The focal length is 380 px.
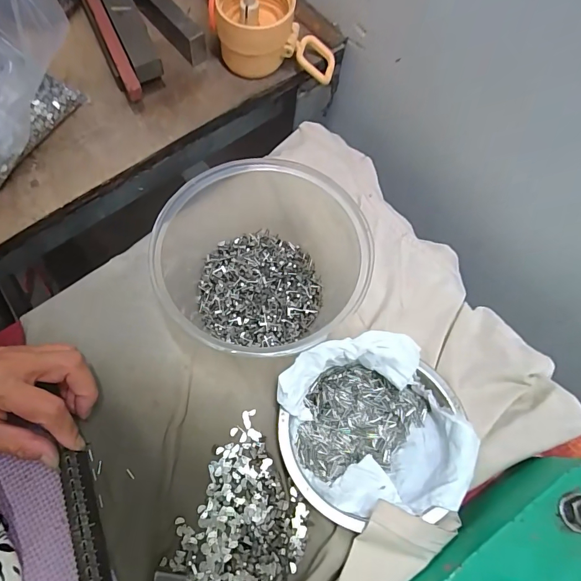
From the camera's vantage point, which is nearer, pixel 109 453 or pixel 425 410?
pixel 109 453

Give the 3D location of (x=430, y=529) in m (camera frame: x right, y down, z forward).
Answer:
(0.081, 0.144, 0.230)

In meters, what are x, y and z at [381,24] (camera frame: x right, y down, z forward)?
(0.071, -0.221, 0.366)

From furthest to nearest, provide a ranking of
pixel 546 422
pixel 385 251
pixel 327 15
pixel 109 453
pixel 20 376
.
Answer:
pixel 327 15
pixel 385 251
pixel 546 422
pixel 109 453
pixel 20 376

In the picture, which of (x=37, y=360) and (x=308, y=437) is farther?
(x=308, y=437)

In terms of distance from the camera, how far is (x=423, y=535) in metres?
0.227

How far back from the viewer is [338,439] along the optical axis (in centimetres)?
27.7

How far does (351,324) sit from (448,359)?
0.075 metres

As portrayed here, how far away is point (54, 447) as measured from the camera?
0.782 feet

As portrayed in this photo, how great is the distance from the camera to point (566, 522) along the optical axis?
225 mm

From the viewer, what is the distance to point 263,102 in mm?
384

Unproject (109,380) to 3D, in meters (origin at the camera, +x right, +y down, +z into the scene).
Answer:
(-0.141, 0.071, 0.275)

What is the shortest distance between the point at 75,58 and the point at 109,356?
288mm

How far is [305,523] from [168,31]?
0.431 metres

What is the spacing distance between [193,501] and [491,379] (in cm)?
23.1

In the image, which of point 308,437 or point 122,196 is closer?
point 308,437

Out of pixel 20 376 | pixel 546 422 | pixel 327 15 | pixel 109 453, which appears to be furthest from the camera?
pixel 327 15

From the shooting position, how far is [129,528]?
23.5cm

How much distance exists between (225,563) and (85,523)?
97mm

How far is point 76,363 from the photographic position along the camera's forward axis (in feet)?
0.794

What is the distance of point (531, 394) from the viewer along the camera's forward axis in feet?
0.966

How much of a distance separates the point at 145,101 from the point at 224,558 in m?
0.377

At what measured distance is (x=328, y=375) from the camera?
29.5cm
